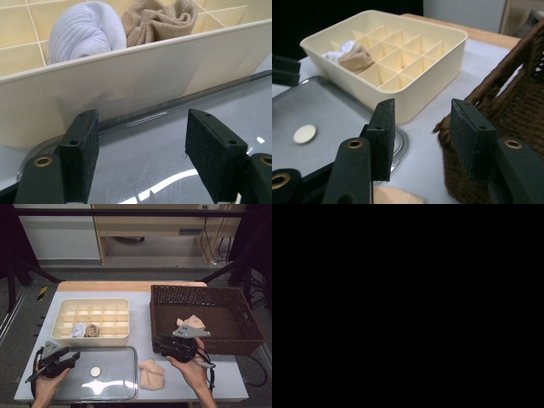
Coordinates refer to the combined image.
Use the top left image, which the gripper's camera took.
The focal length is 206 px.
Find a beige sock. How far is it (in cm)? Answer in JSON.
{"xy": [158, 21], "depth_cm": 14.8}
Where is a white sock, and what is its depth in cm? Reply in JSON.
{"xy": [84, 36], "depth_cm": 15.1}
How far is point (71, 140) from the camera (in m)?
0.072
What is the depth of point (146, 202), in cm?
14.3
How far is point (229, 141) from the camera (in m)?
0.073
